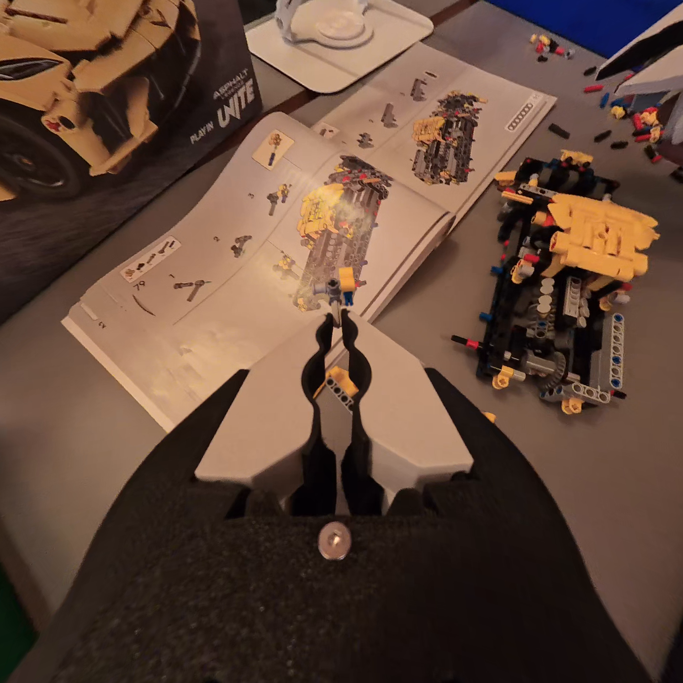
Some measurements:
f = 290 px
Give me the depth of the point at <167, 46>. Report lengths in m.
0.220 m
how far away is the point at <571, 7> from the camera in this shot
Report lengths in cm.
36.8 cm
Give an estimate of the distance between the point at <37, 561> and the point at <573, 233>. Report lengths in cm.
39.5 cm
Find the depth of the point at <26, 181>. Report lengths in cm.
19.4 cm
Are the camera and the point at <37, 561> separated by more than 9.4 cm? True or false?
true
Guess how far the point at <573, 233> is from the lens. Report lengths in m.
0.190 m
